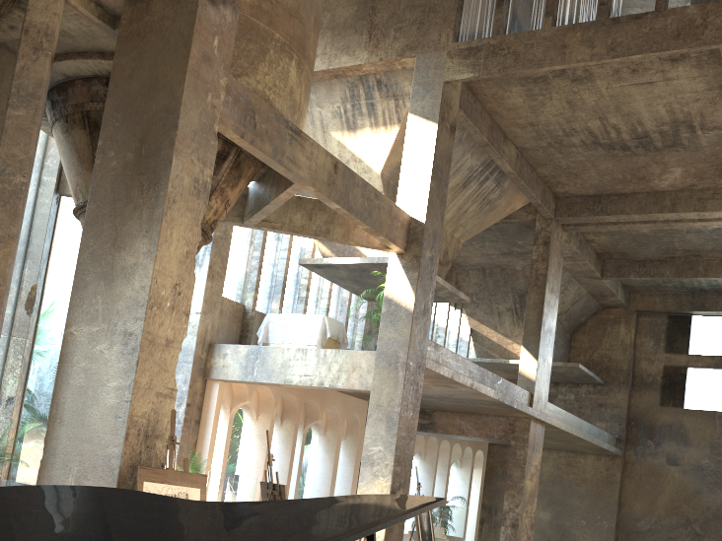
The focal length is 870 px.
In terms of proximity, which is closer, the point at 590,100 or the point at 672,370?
the point at 590,100

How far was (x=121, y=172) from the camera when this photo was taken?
8.89m

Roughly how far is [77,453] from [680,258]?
69.1 feet

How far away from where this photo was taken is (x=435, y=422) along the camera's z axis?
21755mm

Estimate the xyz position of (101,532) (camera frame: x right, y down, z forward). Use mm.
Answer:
(-510, 513, 1633)

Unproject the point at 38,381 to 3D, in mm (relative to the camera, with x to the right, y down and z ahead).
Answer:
(-19814, 6804, 52001)

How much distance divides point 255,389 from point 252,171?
23.1 ft

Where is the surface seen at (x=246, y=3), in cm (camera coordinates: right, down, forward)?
(-149, -340, 1153)

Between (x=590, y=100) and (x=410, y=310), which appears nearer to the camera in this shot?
(x=410, y=310)

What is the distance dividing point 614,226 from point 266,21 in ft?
41.8

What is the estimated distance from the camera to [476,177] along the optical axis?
19842 millimetres

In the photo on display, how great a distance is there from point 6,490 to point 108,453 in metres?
6.24

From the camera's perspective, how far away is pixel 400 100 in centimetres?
1688

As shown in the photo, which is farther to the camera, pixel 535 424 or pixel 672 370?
pixel 672 370

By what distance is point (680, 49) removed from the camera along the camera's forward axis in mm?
13786

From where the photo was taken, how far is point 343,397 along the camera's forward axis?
2102cm

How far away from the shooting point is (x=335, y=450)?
20676mm

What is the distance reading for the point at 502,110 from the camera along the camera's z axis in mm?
17798

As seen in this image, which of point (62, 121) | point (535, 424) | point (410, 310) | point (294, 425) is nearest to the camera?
point (62, 121)

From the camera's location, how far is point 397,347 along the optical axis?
1460cm

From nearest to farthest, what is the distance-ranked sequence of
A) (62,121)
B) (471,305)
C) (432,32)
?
(62,121) → (432,32) → (471,305)

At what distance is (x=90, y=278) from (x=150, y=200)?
1.02 m

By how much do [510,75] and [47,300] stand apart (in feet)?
145
